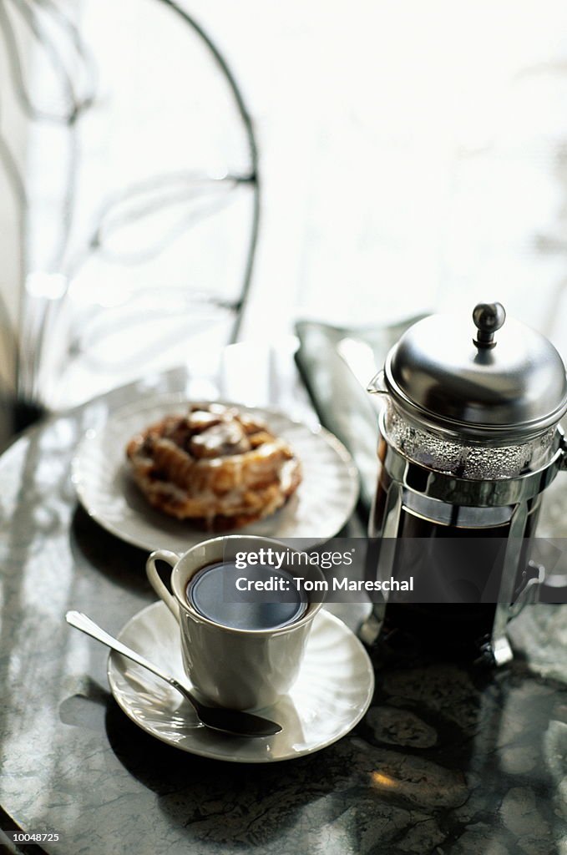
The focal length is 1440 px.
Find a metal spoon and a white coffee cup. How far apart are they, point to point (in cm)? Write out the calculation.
Metal spoon: at (202, 710), depth ≈ 79.3 cm
White coffee cup: at (232, 647), depth ≈ 76.8 cm
Difference across the image ≈ 4.3 cm
Depth difference = 79.3 − 76.8 = 2.5 cm
Total distance = √(difference across the image² + depth difference²) = √(4.3² + 2.5²) = 5.0 cm
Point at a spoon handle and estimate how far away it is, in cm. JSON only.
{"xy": [115, 645], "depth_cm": 81.7}
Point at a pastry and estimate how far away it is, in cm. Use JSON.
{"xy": [213, 467], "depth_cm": 95.0}
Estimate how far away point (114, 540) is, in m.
0.94
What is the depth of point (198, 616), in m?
0.77
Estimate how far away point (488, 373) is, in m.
0.76
